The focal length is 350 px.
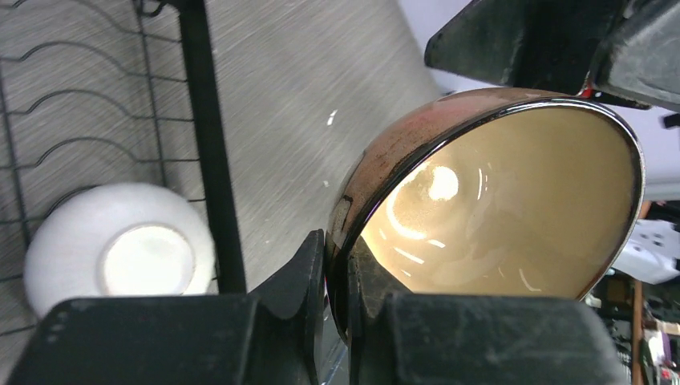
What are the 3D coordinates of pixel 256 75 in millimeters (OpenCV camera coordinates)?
(-93, -131, 383)

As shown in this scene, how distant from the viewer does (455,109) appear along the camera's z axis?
11.1cm

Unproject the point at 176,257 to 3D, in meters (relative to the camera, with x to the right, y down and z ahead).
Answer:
(-0.107, 0.042, 0.225)

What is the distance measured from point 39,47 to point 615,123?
33.4 cm

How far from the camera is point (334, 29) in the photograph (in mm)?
478

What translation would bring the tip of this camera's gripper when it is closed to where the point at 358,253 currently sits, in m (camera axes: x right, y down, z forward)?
(0.009, 0.000, -0.040)

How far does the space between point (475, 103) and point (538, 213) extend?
8.2 centimetres

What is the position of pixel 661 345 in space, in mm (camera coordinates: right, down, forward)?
(2224, 1050, 2379)

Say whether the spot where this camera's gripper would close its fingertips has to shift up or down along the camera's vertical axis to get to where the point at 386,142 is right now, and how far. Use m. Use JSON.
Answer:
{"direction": "up", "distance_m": 0.036}

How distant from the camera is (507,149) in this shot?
0.153m

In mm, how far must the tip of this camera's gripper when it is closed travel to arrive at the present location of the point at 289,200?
258

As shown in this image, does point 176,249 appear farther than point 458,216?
Yes

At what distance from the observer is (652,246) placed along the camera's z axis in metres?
0.385

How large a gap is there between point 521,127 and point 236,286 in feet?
0.802

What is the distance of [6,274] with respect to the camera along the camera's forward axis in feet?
0.753

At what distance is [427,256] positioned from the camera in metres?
0.176

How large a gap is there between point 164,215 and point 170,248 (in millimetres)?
25

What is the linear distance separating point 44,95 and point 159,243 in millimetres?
149

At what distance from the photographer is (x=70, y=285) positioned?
19.5cm

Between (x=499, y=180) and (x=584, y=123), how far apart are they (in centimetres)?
4.7

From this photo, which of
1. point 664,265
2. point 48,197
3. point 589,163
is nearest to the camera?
point 589,163

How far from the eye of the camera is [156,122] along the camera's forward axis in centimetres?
30.1

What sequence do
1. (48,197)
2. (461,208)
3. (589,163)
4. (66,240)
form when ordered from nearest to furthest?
(589,163), (461,208), (66,240), (48,197)

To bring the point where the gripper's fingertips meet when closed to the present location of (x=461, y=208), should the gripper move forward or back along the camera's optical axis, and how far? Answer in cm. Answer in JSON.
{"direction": "forward", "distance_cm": 2.5}

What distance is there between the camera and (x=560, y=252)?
161mm

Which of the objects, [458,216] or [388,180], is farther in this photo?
[458,216]

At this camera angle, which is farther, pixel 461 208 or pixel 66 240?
pixel 66 240
